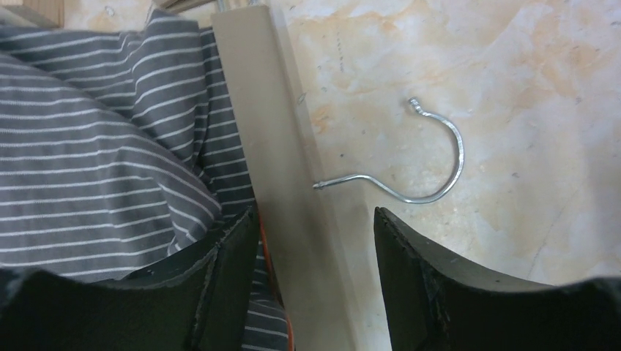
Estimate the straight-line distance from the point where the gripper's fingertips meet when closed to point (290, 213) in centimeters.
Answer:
1.2

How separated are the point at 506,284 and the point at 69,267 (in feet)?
0.523

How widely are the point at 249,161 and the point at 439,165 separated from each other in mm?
97

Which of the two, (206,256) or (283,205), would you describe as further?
(283,205)

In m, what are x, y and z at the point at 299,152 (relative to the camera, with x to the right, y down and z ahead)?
(-0.008, -0.011, 0.153)

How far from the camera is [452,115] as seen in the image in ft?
0.537

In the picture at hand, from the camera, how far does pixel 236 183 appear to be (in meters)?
0.162

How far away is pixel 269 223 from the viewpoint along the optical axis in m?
0.149

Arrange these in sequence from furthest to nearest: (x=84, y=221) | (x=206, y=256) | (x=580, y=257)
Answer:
(x=580, y=257), (x=84, y=221), (x=206, y=256)

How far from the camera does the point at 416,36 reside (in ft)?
0.541

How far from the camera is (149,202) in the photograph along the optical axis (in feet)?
0.424

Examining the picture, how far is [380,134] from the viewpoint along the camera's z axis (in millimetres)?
165

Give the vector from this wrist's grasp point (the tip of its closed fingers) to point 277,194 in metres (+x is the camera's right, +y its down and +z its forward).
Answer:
(-0.018, -0.010, 0.001)

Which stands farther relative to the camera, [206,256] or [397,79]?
[397,79]

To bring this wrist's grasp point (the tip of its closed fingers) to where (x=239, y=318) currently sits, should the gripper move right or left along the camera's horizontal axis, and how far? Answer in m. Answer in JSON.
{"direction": "left", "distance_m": 0.027}

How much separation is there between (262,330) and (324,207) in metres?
0.064

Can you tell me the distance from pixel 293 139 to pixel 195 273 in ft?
0.295

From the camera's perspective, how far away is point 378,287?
16.4 cm

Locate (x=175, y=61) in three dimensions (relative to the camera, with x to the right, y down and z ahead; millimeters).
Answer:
(-62, -51, 140)

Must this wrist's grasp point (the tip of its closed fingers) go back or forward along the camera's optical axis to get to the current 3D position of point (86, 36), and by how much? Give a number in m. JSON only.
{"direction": "forward", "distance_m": 0.018}

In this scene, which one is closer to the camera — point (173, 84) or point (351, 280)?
point (173, 84)

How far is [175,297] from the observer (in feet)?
0.200

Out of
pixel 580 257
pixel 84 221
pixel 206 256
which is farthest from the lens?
pixel 580 257

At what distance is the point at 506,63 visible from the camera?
163 millimetres

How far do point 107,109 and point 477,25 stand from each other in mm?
187

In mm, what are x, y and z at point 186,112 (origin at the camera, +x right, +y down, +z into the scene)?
(-58, -28, 142)

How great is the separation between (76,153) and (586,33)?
0.831ft
